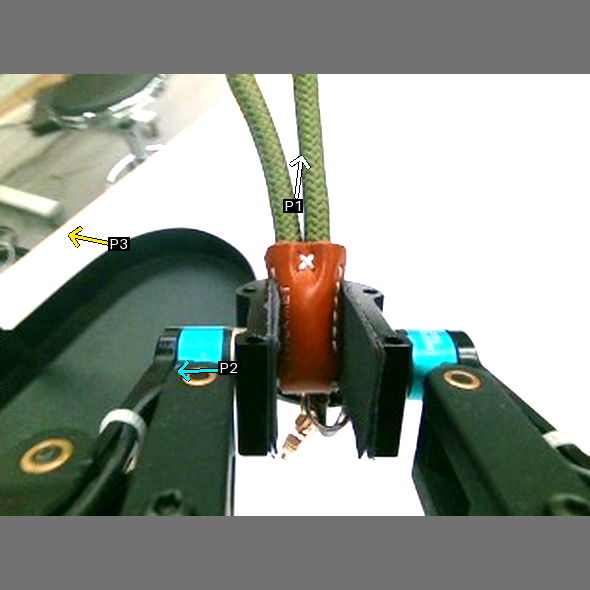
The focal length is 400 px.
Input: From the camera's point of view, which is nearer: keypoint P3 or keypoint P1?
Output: keypoint P1
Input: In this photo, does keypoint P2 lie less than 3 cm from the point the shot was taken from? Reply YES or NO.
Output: NO
